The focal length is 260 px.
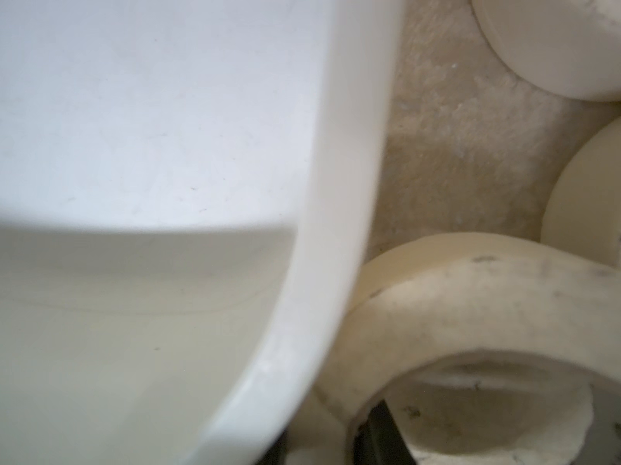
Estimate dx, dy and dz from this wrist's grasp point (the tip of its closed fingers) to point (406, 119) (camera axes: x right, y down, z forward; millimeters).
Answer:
(40, -99, 23)

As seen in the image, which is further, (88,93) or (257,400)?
(88,93)

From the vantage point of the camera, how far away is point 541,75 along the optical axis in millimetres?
97

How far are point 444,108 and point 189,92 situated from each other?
0.12 metres

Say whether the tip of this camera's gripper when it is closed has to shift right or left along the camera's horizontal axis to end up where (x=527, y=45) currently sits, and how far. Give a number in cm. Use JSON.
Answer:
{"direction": "right", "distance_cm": 7.4}

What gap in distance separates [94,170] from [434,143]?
0.17 meters

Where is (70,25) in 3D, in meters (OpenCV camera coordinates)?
(-0.125, -0.101, 0.141)

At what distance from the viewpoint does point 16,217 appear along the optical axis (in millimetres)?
156

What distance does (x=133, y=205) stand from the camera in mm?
141

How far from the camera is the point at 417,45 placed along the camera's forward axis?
0.377ft

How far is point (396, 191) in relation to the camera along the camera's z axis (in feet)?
0.40

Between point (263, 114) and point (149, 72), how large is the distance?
0.06m

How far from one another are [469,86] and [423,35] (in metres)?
0.03

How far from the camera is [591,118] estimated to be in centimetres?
10.4

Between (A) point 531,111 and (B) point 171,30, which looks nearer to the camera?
(A) point 531,111

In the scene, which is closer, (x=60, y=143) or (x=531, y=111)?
(x=531, y=111)

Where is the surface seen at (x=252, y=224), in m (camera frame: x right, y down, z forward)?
(-0.028, -0.003, 0.130)

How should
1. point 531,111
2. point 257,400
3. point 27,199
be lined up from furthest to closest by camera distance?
point 27,199
point 531,111
point 257,400

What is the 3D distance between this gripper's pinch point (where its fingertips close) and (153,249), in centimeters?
10.6

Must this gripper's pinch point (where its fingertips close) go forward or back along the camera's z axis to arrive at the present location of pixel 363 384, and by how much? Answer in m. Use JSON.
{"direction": "back", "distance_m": 0.037}

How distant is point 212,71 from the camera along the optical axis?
128mm

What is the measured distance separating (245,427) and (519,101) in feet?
0.48

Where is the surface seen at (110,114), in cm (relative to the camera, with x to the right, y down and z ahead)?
(-10.4, -5.7, 14.0)

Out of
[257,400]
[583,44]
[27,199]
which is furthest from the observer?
[27,199]

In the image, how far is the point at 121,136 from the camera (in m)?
0.14

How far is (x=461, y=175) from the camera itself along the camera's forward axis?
0.12 meters

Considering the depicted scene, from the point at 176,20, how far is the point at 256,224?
0.331 feet
